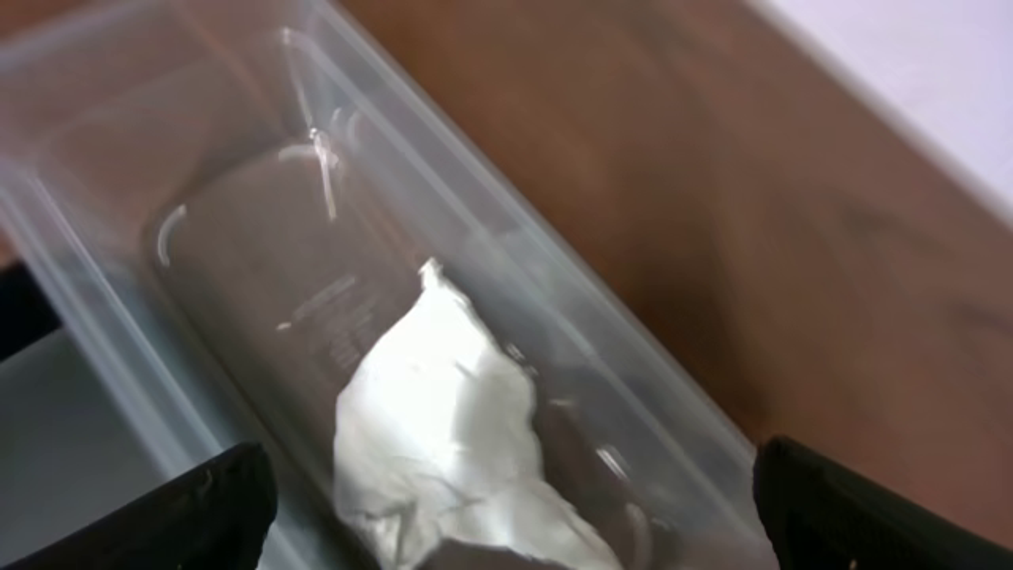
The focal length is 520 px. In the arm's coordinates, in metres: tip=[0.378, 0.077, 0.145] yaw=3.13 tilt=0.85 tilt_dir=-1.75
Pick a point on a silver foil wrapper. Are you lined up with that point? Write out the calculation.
Silver foil wrapper: pixel (437, 450)
Going straight down, the gripper lands at: (450, 479)
Offset right in the picture ≈ -0.006 m
Offset up in the picture ≈ 0.012 m
Picture right, in the arm's axes = (cos(yaw), sin(yaw)) = (cos(3.13), sin(3.13)) = (-1.000, 0.012)
Picture up, in the arm's axes = (-sin(yaw), cos(yaw)) = (-0.012, -1.000)
Move = offset right × picture right + offset up × picture up = -0.006 × (-1.000, 0.012) + 0.012 × (-0.012, -1.000) = (0.006, -0.012) m
Goal = tip + move = (0.378, 0.077) + (0.006, -0.012) = (0.384, 0.065) m
Distance to move = √(0.006² + (-0.012)²) = 0.013 m
Lined up (within 0.02 m)? 0.013 < 0.02, so yes
